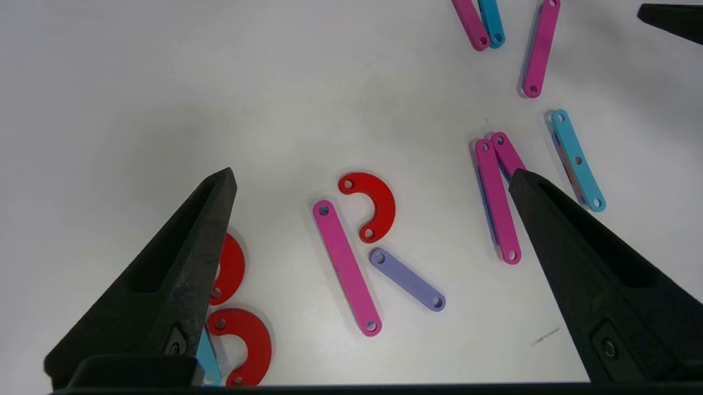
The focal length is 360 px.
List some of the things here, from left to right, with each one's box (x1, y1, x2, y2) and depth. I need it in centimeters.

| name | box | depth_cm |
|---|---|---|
| blue plastic strip | [196, 328, 222, 387] | 28.8 |
| red curved plastic piece | [207, 308, 272, 386] | 30.2 |
| red curved plastic piece | [209, 233, 244, 306] | 30.5 |
| magenta plastic strip | [313, 200, 382, 336] | 32.1 |
| red curved plastic piece | [338, 172, 395, 244] | 34.0 |
| purple plastic strip | [369, 248, 445, 312] | 33.6 |
| magenta plastic strip | [452, 0, 490, 52] | 38.4 |
| magenta plastic strip | [475, 139, 521, 264] | 35.9 |
| magenta plastic strip | [490, 132, 526, 178] | 36.6 |
| magenta plastic strip | [523, 0, 561, 98] | 39.6 |
| blue plastic strip | [551, 109, 606, 212] | 39.0 |

